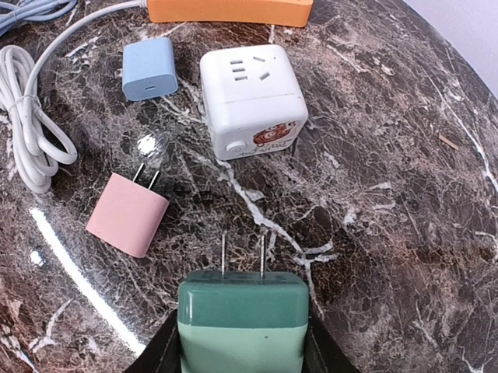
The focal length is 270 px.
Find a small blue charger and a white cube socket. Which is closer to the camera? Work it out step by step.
Small blue charger: pixel (149, 73), depth ≈ 17.7 cm
White cube socket: pixel (257, 112), depth ≈ 14.2 cm
Depths: 14.2 < 17.7
Closer: white cube socket
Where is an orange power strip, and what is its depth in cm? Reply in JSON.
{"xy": [272, 12], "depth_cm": 21.4}
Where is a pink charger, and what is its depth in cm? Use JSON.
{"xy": [128, 213], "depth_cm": 15.3}
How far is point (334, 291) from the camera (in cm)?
17.8
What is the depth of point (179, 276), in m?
0.172
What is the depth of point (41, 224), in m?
0.170
